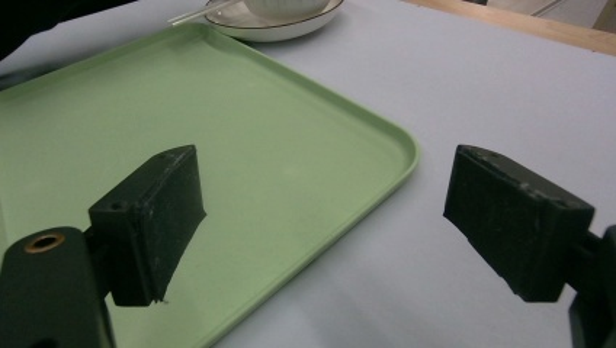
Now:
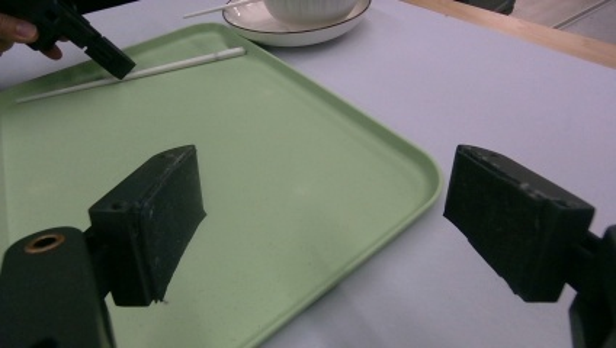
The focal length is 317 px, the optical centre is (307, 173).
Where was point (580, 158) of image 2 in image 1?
[544, 126]
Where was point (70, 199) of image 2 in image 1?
[65, 194]
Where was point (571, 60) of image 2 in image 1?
[535, 40]
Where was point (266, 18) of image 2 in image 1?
[246, 15]
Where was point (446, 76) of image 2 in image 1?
[421, 60]
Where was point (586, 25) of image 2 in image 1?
[557, 13]
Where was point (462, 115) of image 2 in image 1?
[436, 94]
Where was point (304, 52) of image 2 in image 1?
[285, 46]
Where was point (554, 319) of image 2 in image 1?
hidden
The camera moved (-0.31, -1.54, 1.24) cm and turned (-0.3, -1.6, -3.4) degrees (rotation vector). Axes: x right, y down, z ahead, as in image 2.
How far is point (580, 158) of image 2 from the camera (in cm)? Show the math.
Same point in image 1: (544, 126)
Lens distortion: small
Without the rotation = (544, 126) rotated by (0.3, 1.6, 3.4) degrees = (561, 138)
Disparity in y = 138 − 158 = -20 px
Pixels from centre = 138 − 173 = -35 px
Depth = (focal length × move down − pixels from centre × move ahead) / disparity = (317 × (-1.54) − (-35) × 1.24) / (-20) = (-488.18 − (-43.4)) / (-20) = -444.78 / (-20) = 22.2 cm
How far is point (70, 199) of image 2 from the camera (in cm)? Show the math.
Same point in image 1: (65, 194)
Lens distortion: small
Without the rotation = (65, 194) rotated by (0.3, 1.6, 3.4) degrees = (78, 178)
Disparity in y = 178 − 199 = -21 px
Pixels from centre = 178 − 173 = 5 px
Depth = (focal length × move down − pixels from centre × move ahead) / disparity = (317 × (-1.54) − 5 × 1.24) / (-21) = (-488.18 − 6.2) / (-21) = -494.38 / (-21) = 23.5 cm
